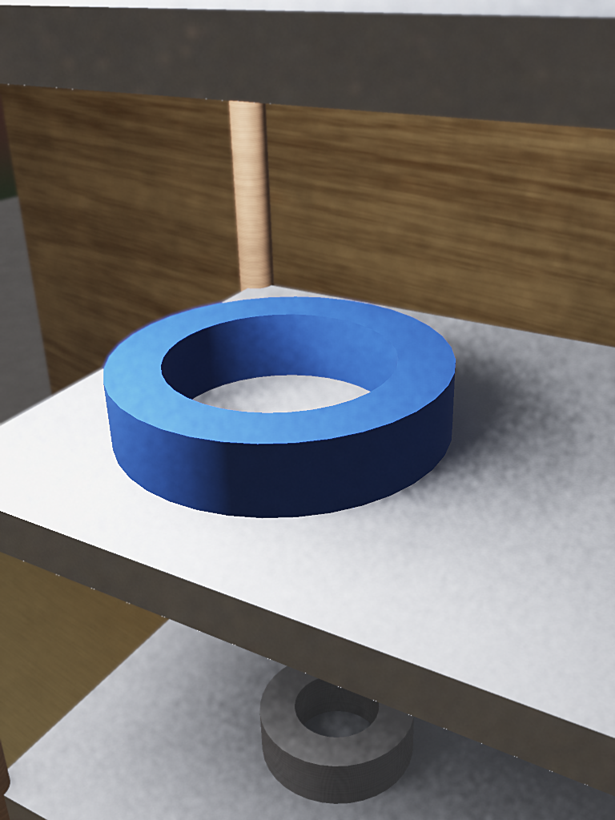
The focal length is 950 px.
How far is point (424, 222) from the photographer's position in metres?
0.898

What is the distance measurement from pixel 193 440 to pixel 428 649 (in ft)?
0.284

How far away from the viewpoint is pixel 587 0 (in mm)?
164

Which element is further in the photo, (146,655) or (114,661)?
(114,661)

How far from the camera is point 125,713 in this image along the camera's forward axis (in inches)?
15.14

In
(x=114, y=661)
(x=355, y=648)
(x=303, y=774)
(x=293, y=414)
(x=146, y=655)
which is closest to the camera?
(x=355, y=648)

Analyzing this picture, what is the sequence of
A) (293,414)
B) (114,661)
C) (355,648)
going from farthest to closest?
1. (114,661)
2. (293,414)
3. (355,648)

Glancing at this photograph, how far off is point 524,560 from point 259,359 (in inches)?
5.38

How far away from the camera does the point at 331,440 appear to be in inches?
10.12

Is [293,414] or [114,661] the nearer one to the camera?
[293,414]

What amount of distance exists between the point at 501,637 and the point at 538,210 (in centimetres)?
65.3

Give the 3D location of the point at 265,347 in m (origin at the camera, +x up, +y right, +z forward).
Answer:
(0.023, -0.015, 0.343)

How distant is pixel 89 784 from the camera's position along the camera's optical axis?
353 millimetres

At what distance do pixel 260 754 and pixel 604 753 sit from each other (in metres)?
0.196

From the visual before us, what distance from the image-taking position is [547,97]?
0.147m

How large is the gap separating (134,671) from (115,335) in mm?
956

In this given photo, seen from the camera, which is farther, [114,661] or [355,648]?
[114,661]

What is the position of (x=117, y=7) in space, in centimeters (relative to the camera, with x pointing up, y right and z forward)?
(7.7, -3.6, 18.1)

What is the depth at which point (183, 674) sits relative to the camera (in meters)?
0.404

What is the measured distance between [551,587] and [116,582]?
0.115 m

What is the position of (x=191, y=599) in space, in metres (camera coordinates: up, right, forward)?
(-0.049, -0.030, 0.244)

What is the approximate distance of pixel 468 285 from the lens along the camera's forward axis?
890 millimetres

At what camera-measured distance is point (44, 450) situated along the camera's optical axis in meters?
0.304
